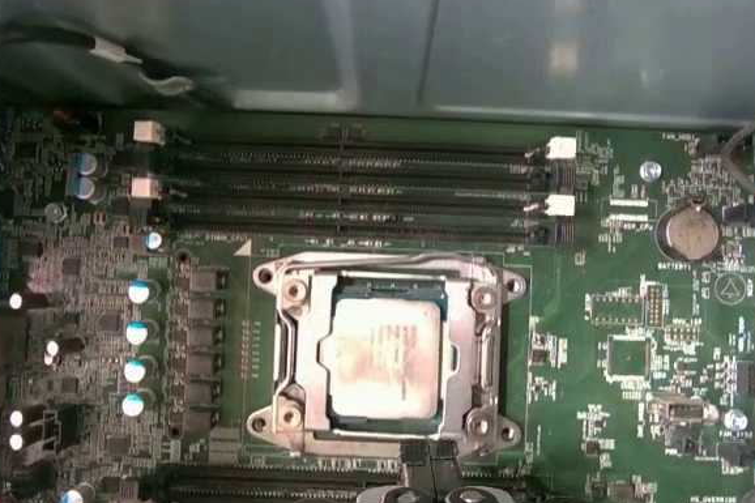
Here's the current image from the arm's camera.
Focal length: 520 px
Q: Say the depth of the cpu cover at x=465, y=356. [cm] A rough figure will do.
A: 19 cm.
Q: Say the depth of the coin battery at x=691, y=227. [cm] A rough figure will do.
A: 19 cm.
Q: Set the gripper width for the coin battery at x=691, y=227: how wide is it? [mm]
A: 23 mm.
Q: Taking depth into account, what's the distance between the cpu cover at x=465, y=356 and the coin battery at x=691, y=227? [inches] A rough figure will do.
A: 4 in.
